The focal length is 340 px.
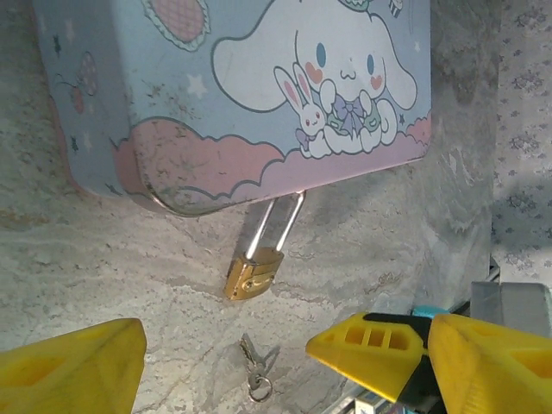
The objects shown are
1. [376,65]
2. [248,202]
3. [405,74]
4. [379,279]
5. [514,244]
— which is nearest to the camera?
[248,202]

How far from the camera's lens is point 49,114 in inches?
4.89

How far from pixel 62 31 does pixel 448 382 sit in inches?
5.57

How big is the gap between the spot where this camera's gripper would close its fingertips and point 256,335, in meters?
0.123

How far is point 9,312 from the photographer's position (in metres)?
0.119

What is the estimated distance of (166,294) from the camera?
0.163 m

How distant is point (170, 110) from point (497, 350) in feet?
0.288

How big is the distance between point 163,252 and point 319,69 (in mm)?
107

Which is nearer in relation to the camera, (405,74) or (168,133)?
(168,133)

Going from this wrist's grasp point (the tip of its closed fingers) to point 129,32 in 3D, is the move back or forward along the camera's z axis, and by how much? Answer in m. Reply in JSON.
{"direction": "back", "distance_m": 0.021}

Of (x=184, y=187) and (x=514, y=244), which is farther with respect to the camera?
(x=514, y=244)

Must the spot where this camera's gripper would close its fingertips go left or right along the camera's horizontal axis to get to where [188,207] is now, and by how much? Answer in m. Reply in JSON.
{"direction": "left", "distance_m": 0.024}

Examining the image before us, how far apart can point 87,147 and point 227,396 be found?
0.521 ft

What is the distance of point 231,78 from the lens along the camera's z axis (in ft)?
0.304

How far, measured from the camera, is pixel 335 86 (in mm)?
127

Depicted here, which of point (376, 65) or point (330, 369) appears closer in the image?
point (376, 65)

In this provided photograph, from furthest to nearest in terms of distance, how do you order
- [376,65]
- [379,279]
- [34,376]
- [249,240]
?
[379,279], [249,240], [376,65], [34,376]

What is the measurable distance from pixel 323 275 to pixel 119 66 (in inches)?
8.21

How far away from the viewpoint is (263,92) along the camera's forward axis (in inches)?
4.00

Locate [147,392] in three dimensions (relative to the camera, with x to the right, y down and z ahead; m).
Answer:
(-0.062, 0.087, 0.158)

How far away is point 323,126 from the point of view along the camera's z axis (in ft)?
0.404

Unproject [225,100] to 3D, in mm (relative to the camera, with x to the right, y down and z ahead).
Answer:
(-15, -29, 92)

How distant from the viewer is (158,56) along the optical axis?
3.04 inches

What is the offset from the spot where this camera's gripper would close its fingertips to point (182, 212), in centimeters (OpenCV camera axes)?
(-2.6, -3.4, -0.9)

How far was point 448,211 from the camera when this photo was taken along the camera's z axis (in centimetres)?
44.4

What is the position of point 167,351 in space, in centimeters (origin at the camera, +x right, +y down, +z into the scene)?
(-5.5, 7.0, 16.5)

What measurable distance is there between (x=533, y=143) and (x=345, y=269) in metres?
0.593
